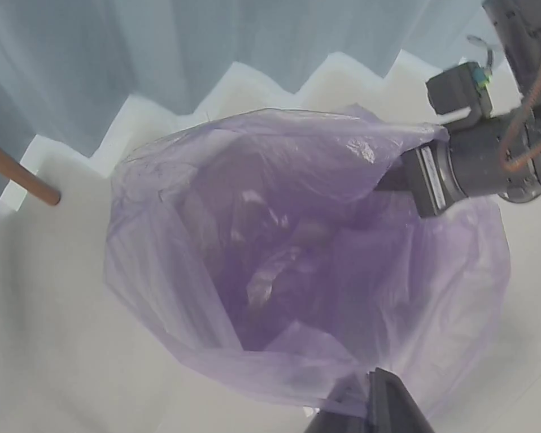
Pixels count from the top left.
Point (287, 414) — depth?
(A) 22.8 cm (B) 63.1 cm (C) 37.9 cm (D) 105.0 cm
=> (C) 37.9 cm
Point (344, 102) — depth?
(A) 90.6 cm (B) 56.5 cm (C) 145.2 cm
=> (B) 56.5 cm
Point (128, 317) — depth?
(A) 284.5 cm (B) 81.3 cm (C) 43.5 cm (D) 152.1 cm
=> (C) 43.5 cm
Point (441, 50) — depth?
(A) 111.8 cm (B) 12.3 cm (C) 53.5 cm (D) 25.6 cm
=> (C) 53.5 cm
Point (537, 409) — depth?
(A) 53.3 cm (B) 35.5 cm
=> (B) 35.5 cm
Point (348, 31) — depth?
(A) 49.1 cm (B) 105.3 cm
=> (A) 49.1 cm
